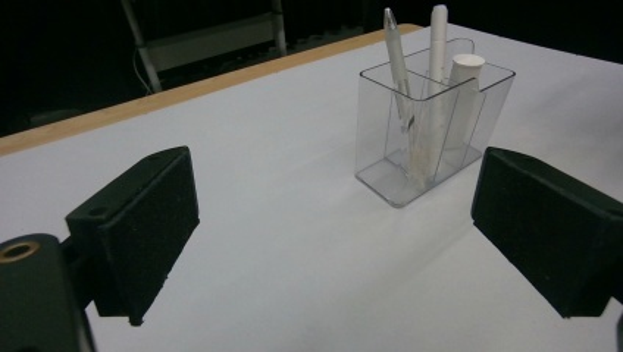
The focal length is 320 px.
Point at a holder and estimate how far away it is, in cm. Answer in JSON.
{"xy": [418, 144], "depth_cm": 23.2}
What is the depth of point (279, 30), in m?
1.848
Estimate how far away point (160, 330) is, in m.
0.204
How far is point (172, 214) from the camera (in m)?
0.081
